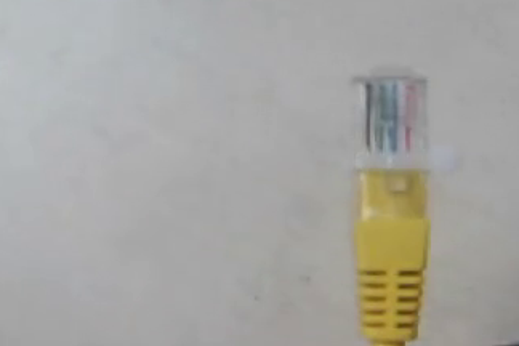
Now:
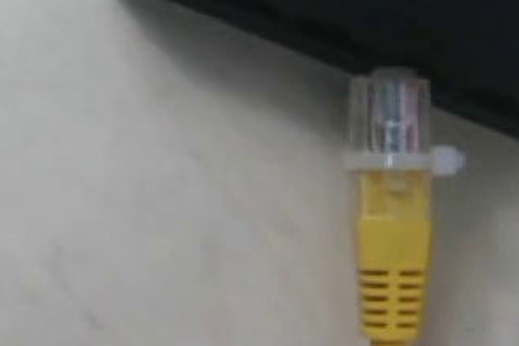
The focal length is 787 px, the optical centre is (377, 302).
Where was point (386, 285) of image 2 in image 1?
moved
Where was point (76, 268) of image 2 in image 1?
out of view
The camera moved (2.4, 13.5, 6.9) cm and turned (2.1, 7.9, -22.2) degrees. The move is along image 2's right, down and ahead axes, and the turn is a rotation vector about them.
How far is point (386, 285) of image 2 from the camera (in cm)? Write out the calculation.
Same point in image 1: it moved, so can't triangulate
Depth by eye ≈ 11.7 cm
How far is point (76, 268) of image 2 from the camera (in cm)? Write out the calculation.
Same point in image 1: out of view, so can't triangulate
Depth by eye ≈ 13.7 cm
